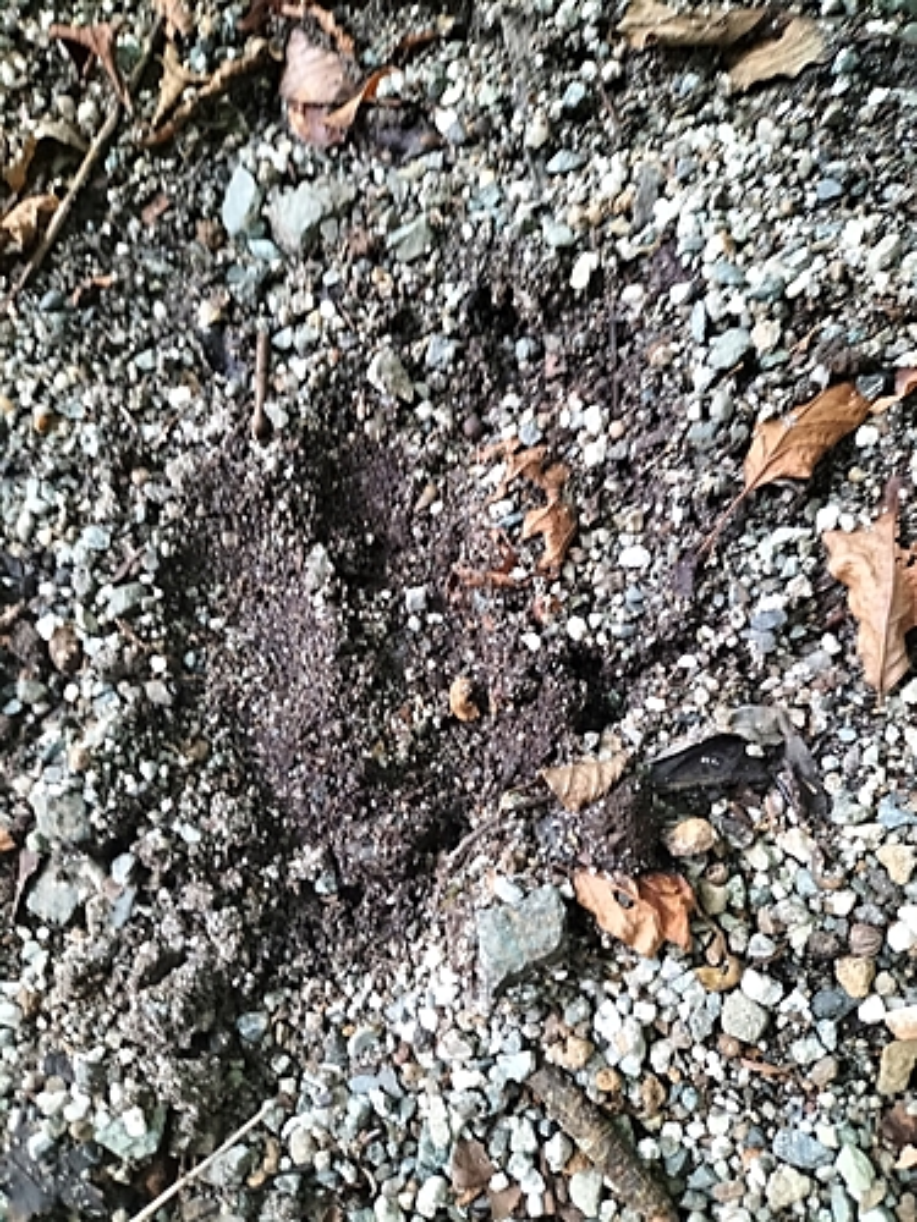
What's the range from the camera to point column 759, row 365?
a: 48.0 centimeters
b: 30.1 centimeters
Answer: a
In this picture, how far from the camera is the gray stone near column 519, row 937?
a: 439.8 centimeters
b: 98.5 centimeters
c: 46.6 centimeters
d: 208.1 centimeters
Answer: c
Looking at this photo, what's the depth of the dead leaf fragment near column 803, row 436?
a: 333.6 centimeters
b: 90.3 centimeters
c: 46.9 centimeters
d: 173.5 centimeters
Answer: c
